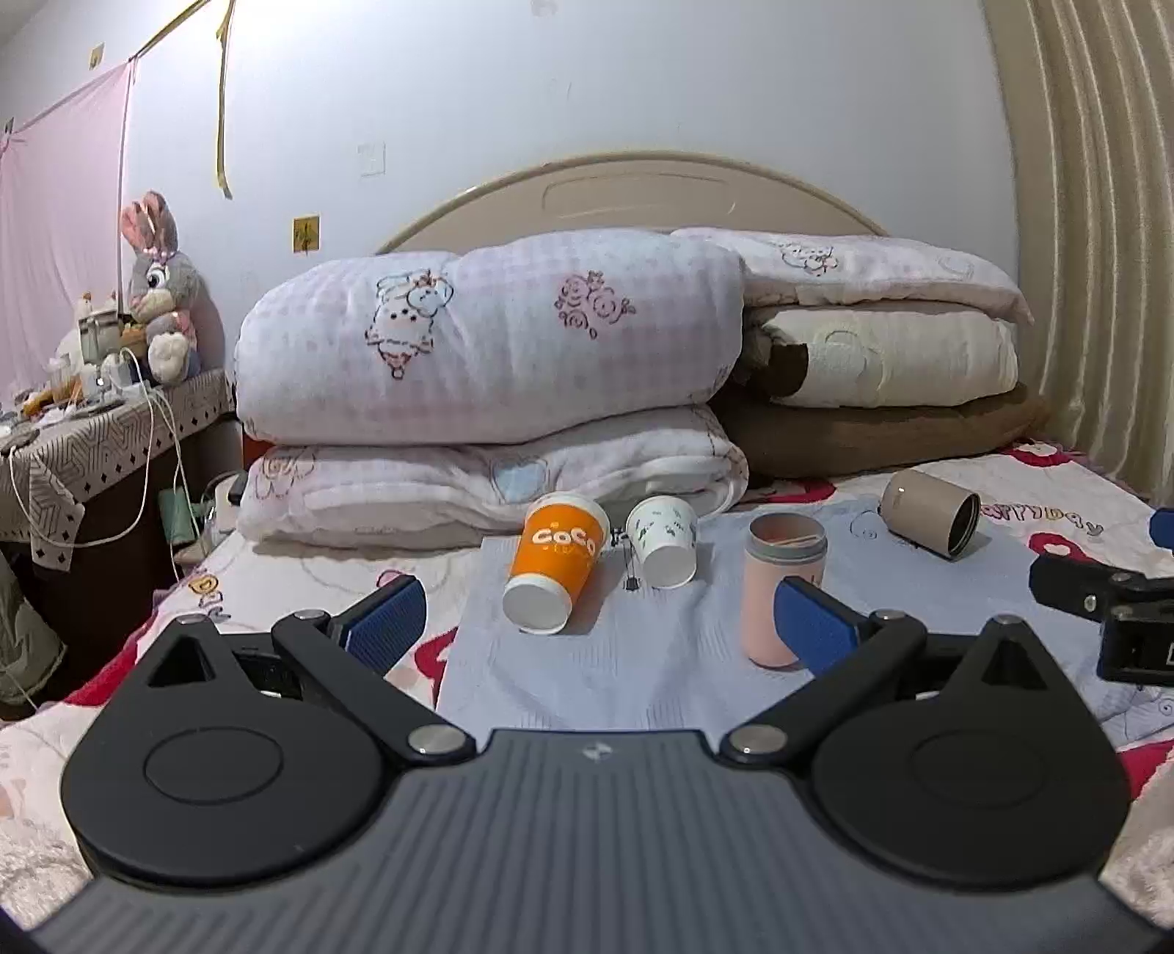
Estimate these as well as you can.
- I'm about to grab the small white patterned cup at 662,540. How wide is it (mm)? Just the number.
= 66
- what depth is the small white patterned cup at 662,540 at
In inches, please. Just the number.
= 19.8
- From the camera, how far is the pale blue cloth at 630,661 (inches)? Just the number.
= 16.3
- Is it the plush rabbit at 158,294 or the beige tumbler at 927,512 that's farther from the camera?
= plush rabbit
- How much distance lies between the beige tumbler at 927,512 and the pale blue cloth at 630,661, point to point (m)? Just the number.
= 0.364
